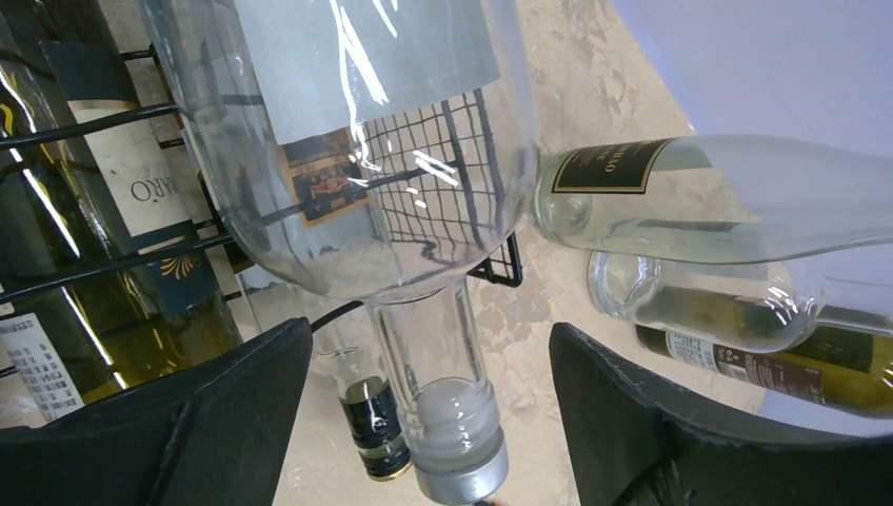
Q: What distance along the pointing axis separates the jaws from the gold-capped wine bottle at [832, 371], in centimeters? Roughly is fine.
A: About 8 cm along the axis.
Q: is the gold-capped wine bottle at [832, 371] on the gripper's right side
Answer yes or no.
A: Yes
